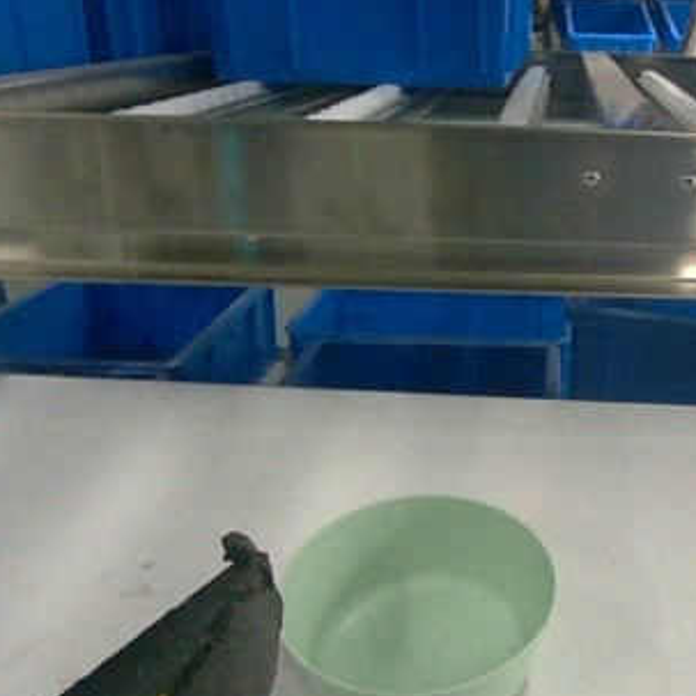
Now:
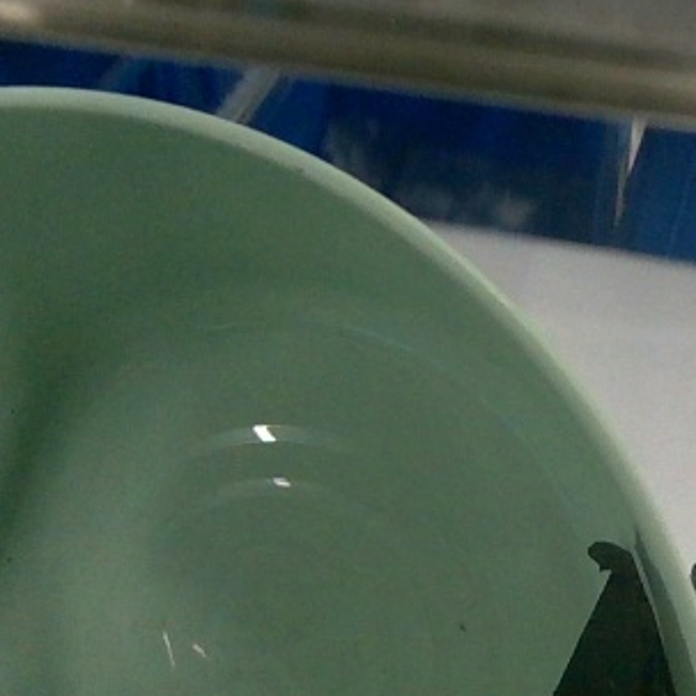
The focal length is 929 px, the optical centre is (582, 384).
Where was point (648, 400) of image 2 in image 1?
[576, 474]
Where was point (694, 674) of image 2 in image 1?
on the gripper
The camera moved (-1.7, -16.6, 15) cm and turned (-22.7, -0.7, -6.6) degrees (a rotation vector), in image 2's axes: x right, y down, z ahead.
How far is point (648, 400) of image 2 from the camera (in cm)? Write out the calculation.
In image 1: (576, 474)
Lens distortion: small
Corrected for the turn = (576, 474) rotated by (22.7, 0.7, 6.6) degrees = (599, 97)
Shift in y = 97 − 400 = -303 px
Pixels from centre = 97 − 384 = -287 px
Depth = (focal length × move down − pixels from centre × move ahead) / shift = (929 × (-16.6) − (-287) × 15) / (-303) = (-15421.4 − (-4305)) / (-303) = -11116.4 / (-303) = 36.7 cm
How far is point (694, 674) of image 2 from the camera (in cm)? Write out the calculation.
In image 1: it moves with the camera, so can't triangulate
Estimated depth ≈ 7.5 cm
